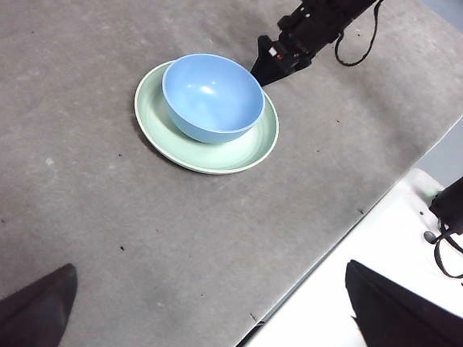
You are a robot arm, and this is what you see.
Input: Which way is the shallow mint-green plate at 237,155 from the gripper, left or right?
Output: Should be right.
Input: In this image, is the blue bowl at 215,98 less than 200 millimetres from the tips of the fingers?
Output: No.
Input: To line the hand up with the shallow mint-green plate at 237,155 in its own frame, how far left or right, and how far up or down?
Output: Move 32 millimetres to the right and 64 millimetres down.
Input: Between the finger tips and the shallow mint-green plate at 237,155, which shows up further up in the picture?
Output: In the picture, the shallow mint-green plate at 237,155 appears further up.
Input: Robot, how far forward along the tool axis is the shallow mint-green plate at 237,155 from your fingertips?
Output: The shallow mint-green plate at 237,155 is 368 millimetres ahead.
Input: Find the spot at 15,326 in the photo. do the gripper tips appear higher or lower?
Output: In the photo, the gripper tips appear higher than the spot at 15,326.
